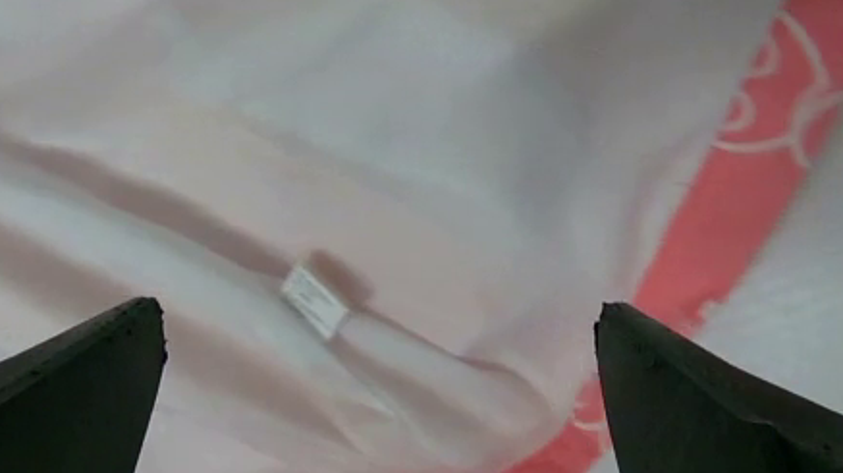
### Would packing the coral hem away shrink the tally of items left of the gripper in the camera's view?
No

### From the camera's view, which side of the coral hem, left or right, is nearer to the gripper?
Left

